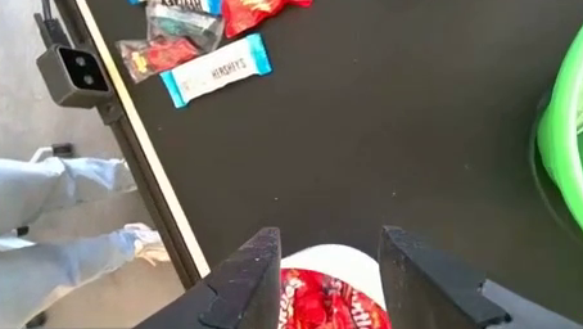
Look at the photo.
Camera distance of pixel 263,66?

It's 13.8in away.

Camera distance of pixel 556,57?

It's 11.7in away.

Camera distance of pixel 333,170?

It's 13.6in away.

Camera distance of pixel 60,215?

It's 59.2in away.

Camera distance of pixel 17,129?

It's 57.6in away.

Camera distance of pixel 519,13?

It's 11.9in away.

